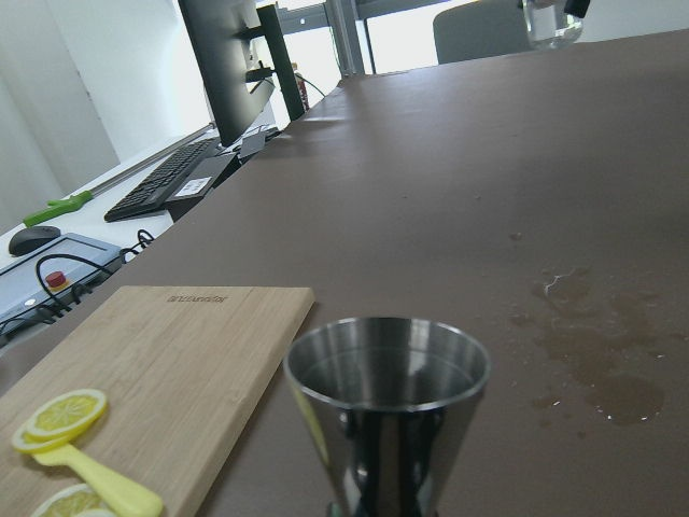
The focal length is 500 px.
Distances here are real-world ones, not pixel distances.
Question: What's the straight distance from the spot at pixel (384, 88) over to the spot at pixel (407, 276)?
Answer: ~0.822m

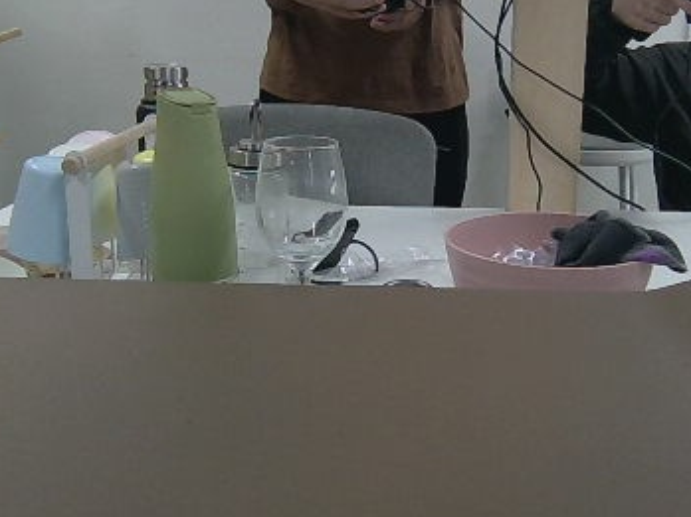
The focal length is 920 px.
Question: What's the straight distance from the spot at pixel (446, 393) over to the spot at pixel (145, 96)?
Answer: ~0.674m

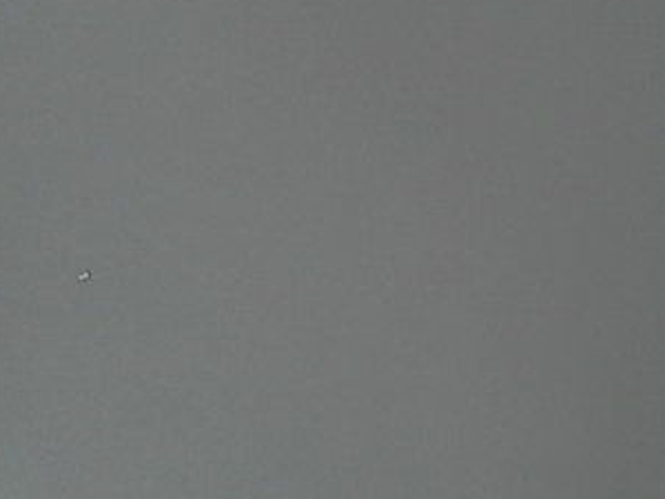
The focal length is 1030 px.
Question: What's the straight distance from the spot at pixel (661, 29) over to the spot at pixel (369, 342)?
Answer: ~0.156m

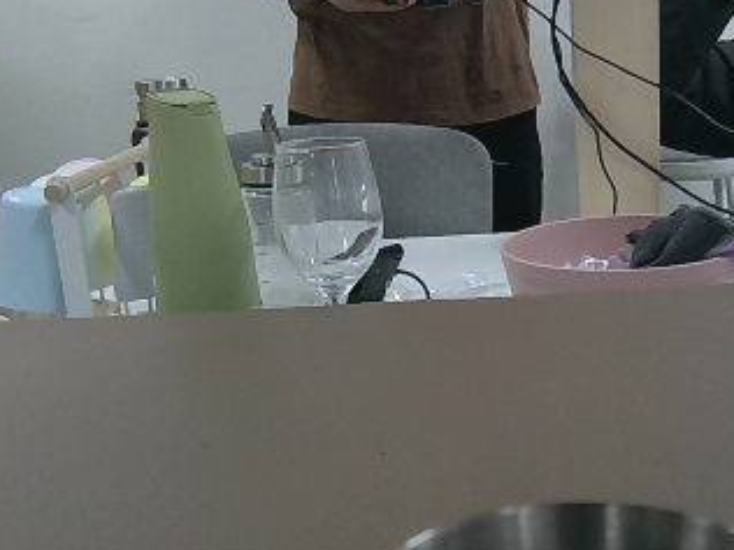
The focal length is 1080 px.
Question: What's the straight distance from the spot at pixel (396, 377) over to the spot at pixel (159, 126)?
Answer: ~0.288m

